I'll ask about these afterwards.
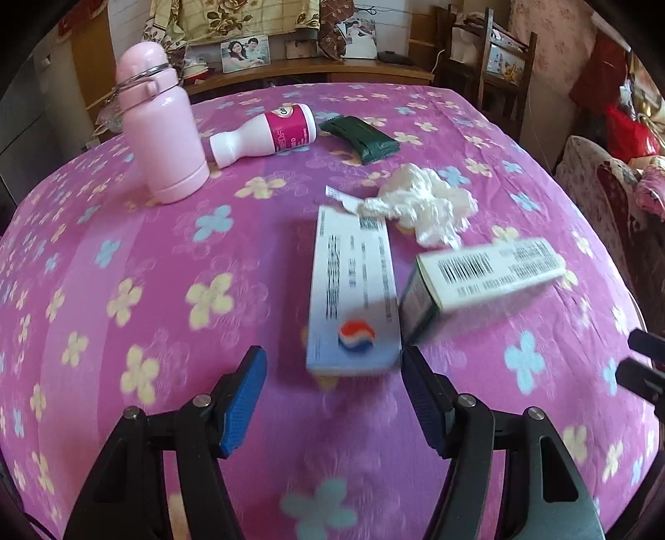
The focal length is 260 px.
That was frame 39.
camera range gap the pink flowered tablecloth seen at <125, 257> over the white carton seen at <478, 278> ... 73 millimeters
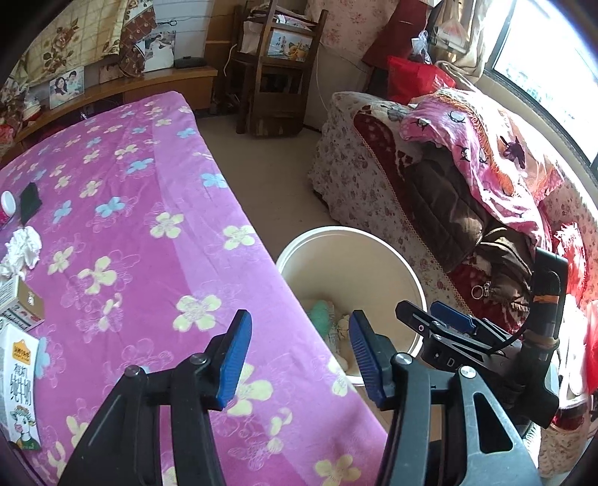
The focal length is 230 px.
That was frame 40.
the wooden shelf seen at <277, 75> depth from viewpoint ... 1101 millimeters
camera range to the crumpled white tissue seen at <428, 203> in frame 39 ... 164 millimeters
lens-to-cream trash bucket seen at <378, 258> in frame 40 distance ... 423 millimeters
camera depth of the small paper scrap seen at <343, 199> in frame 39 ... 167 millimeters
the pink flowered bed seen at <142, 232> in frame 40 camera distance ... 204 millimeters
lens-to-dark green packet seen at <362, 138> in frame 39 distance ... 240 millimeters
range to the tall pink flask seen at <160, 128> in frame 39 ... 148 millimeters
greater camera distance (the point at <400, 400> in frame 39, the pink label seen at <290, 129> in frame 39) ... The pink label seen at <290, 129> in frame 39
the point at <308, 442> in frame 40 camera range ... 135 millimeters
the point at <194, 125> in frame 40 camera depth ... 367 millimeters
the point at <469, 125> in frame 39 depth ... 341 millimeters
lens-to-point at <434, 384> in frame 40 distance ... 63 millimeters
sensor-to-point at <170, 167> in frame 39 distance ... 181 millimeters
